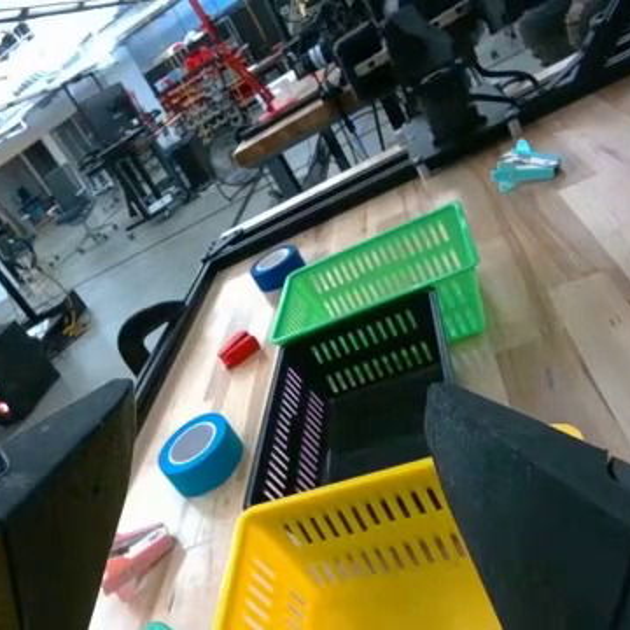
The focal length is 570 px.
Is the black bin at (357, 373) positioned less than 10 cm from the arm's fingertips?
No
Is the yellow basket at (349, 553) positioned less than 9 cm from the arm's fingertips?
No
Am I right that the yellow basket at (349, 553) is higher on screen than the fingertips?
No
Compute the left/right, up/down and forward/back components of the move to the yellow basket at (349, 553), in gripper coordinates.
Right: 4.4 cm, down: 14.2 cm and forward: 11.9 cm
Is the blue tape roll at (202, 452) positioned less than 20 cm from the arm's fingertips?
No
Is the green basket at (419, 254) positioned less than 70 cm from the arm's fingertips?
Yes
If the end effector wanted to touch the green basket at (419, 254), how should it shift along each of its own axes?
Right: 13.7 cm, down: 5.1 cm and forward: 35.3 cm
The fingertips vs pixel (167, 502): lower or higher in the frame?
Higher
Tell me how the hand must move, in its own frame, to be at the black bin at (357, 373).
Right: 7.5 cm, down: 11.7 cm and forward: 26.8 cm
